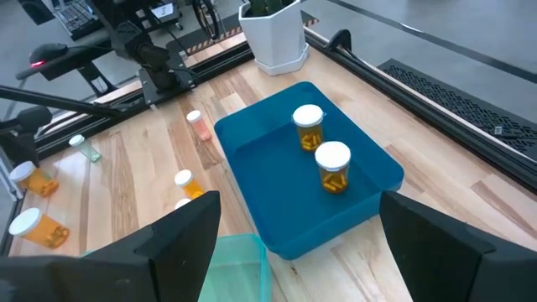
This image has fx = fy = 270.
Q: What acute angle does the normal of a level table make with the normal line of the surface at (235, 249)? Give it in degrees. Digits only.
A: 89
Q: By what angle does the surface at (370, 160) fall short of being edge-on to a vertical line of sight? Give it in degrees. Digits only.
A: 6
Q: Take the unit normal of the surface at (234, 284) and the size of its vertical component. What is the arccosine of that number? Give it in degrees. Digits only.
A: 2
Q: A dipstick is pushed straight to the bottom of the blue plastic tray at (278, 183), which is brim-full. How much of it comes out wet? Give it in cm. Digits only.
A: 6.5
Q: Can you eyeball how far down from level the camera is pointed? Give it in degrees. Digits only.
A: 45
